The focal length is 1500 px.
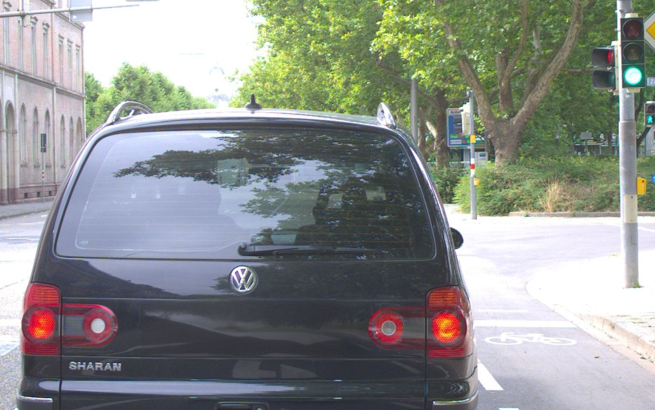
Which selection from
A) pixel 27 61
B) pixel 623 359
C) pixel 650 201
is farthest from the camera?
pixel 27 61

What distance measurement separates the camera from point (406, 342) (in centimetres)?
520

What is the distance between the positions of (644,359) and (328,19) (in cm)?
4960

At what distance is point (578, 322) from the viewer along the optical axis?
1470 centimetres

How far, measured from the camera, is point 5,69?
61.8 meters

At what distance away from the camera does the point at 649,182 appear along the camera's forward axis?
39491 millimetres

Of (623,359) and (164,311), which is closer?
(164,311)

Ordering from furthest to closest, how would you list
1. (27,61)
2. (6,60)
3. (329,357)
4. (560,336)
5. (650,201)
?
(27,61) → (6,60) → (650,201) → (560,336) → (329,357)

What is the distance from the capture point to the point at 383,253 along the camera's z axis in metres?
5.25

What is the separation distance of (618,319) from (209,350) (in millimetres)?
9306

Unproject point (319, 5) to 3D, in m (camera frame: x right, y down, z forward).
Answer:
(-0.34, -8.30, 62.86)

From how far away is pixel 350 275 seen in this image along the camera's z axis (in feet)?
16.9

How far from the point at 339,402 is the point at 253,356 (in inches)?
14.1

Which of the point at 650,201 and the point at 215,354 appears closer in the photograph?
the point at 215,354

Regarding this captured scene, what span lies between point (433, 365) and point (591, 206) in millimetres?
35376

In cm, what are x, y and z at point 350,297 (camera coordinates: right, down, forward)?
(8, 32, 515)

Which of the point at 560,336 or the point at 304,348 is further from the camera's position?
the point at 560,336

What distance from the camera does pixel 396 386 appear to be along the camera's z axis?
5122 millimetres

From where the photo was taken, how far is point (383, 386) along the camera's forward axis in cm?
522

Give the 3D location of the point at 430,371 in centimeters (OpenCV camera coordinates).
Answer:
(34, 55, 499)

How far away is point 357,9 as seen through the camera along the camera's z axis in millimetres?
57432

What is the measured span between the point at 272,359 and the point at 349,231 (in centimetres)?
52

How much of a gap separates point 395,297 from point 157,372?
2.81 feet
